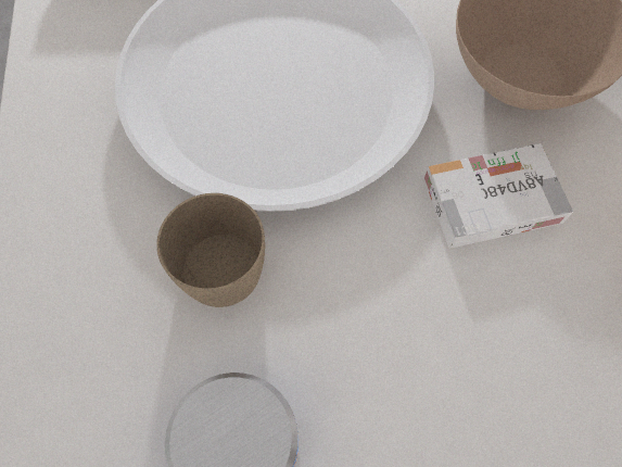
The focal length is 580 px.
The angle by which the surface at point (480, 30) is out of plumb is 39 degrees.
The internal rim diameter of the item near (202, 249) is 7.1 centimeters.
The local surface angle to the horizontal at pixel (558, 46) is 47 degrees.
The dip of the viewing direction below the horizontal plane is 64 degrees.
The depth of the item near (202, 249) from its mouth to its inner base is 5.3 centimeters.
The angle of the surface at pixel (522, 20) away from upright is 40 degrees.
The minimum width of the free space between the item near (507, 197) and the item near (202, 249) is 14.2 centimeters.
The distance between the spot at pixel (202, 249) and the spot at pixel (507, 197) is 24.1 centimeters.
